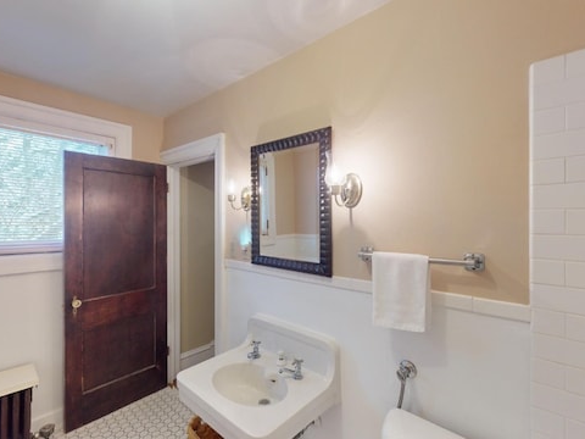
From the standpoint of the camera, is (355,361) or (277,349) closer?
(355,361)

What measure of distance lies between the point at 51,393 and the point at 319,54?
2833mm

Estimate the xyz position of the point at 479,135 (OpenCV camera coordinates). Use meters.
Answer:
(0.67, -0.30, 1.14)

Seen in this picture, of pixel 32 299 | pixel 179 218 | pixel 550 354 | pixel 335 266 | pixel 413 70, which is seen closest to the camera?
pixel 550 354

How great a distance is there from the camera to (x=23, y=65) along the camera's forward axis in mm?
1786

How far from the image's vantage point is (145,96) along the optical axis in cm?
226

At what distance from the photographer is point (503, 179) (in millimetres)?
1091

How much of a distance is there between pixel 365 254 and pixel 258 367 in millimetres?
901

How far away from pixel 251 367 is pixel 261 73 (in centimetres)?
173

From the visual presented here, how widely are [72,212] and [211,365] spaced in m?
1.42

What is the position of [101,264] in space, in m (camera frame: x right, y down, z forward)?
(-1.41, 0.33, 2.18)

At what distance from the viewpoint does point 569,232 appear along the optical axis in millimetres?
984

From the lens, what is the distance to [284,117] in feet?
5.75

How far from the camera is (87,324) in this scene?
211 centimetres

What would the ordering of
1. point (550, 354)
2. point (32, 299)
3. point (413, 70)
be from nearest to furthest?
1. point (550, 354)
2. point (413, 70)
3. point (32, 299)

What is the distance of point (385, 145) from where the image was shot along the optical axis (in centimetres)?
137

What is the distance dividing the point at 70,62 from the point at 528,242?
245 centimetres

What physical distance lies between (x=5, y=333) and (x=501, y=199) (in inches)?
111

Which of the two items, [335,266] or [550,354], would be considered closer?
[550,354]

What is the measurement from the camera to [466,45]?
46.0 inches

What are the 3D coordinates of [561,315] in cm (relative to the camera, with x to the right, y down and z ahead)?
(82, 30, 99)

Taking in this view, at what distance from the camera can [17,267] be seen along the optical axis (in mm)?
1929
